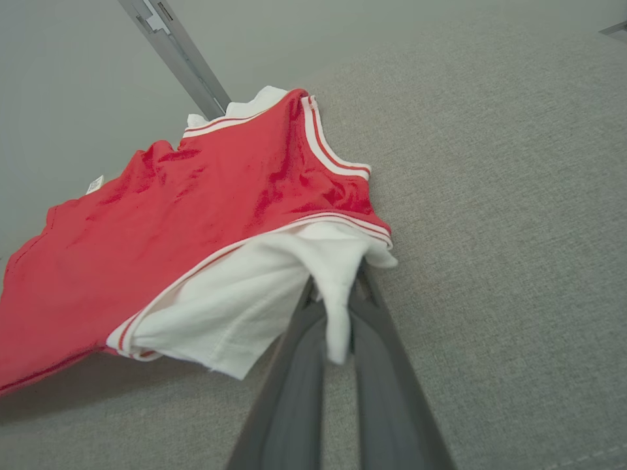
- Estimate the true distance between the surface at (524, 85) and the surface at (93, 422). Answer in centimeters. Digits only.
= 40.4
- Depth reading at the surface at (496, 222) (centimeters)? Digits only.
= 18.4
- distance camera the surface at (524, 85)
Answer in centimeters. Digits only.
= 24.3
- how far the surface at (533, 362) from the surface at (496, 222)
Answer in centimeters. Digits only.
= 7.9
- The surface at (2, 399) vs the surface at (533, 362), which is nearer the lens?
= surface at (533, 362)
